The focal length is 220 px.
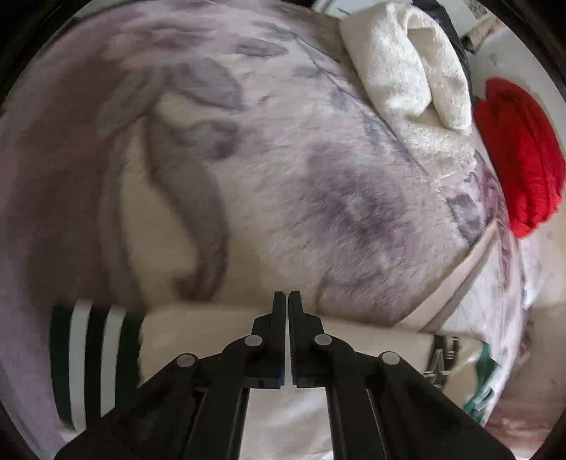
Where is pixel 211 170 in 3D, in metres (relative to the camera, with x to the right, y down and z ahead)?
(-0.054, -0.052, 0.150)

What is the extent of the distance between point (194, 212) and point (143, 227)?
0.128ft

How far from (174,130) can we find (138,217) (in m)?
0.075

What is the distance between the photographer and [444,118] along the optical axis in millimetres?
211

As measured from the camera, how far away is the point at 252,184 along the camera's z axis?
0.528 feet

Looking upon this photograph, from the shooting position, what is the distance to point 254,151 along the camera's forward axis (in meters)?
0.166

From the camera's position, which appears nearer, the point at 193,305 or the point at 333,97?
the point at 193,305

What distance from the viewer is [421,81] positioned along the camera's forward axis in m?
0.175

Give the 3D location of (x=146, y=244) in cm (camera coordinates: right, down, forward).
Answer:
(-9.4, 0.3, 12.7)

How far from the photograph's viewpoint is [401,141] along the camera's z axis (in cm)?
23.3

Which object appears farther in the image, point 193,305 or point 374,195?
point 374,195

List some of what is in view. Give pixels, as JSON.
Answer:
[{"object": "striped cuff", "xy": [92, 358]}, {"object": "cream fleece", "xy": [418, 74]}, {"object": "cream sleeve", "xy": [198, 333]}]

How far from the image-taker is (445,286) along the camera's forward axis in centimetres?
24.4

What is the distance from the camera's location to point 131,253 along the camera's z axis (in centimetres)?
12.2

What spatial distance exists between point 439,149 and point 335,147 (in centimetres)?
16.4

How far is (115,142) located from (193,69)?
0.107 m

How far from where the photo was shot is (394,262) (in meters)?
0.205
